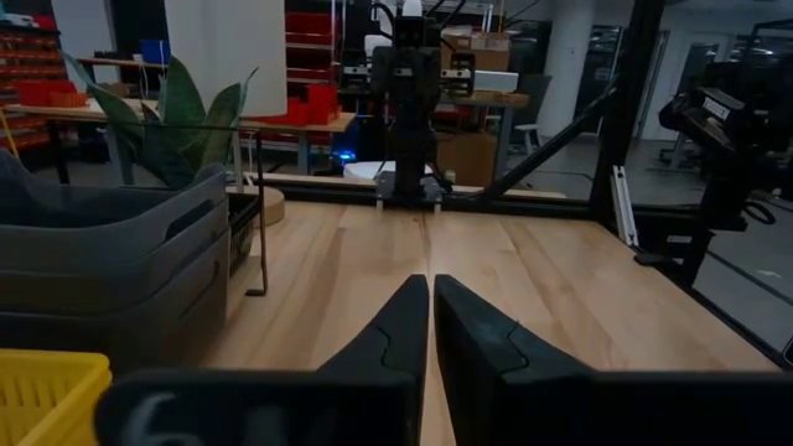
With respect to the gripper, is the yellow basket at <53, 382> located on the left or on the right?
left
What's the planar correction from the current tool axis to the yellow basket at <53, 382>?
left: 0.165 m, down: 0.070 m
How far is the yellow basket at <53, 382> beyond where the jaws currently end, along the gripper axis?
0.046 m
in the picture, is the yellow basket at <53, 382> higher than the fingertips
no
